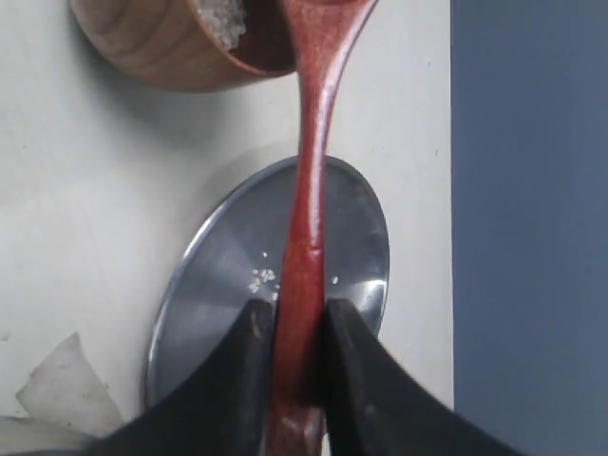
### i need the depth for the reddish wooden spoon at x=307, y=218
4.2 in

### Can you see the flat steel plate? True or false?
true

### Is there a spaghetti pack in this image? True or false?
false

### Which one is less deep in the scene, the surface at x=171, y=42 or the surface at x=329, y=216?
the surface at x=171, y=42

